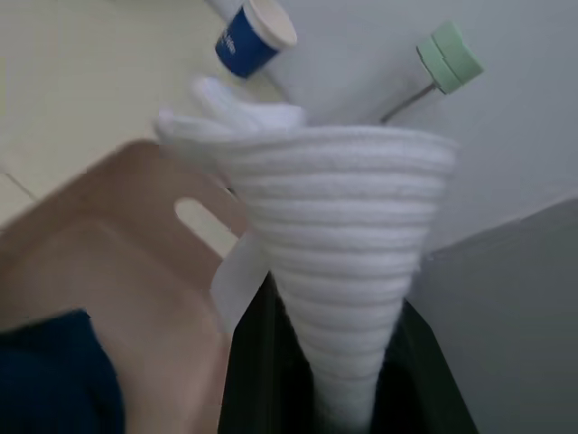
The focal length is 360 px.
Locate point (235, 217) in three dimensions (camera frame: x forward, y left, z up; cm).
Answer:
(23.3, 3.5, -0.1)

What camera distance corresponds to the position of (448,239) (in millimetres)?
615

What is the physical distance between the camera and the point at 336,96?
1.740 ft

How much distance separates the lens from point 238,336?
62mm

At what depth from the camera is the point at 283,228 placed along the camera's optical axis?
61 mm

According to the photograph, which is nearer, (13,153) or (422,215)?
(422,215)

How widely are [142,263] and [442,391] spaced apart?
0.240 m

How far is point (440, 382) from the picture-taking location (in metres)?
0.056

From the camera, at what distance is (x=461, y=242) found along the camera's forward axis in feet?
1.991

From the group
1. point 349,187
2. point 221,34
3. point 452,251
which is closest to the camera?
point 349,187

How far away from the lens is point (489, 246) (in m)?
0.559

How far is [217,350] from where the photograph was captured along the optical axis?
27.5cm

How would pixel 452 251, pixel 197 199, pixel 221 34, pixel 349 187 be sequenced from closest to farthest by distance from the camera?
pixel 349 187, pixel 197 199, pixel 221 34, pixel 452 251

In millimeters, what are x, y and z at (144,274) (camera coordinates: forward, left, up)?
(255, 104, -42)

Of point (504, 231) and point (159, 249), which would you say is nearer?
point (159, 249)

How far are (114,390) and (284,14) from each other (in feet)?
1.466

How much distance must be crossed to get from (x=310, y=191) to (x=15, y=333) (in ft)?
0.625

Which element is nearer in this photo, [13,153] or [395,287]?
[395,287]

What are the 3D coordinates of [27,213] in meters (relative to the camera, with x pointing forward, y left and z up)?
(0.135, 0.101, 0.001)

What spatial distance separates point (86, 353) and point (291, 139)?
0.185m

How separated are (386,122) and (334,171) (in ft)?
1.451

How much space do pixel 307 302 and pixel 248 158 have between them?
0.088ft

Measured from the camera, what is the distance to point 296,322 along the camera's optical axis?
6.0 cm
